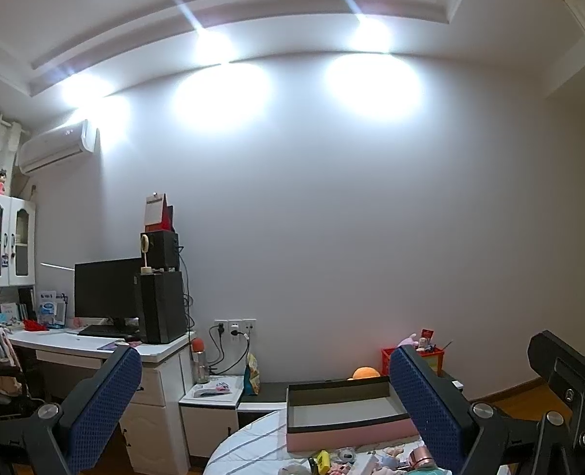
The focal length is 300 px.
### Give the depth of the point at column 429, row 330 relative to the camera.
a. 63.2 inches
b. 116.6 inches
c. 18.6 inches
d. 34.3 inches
a. 63.2 inches

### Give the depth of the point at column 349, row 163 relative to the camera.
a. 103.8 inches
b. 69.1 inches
b. 69.1 inches

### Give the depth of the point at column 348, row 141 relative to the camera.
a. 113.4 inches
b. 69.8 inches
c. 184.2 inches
b. 69.8 inches

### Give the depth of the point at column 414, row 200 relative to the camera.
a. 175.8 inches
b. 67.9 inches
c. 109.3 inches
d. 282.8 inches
b. 67.9 inches

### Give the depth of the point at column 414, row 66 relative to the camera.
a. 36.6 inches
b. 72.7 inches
b. 72.7 inches

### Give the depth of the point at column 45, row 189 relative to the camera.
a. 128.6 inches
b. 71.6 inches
b. 71.6 inches

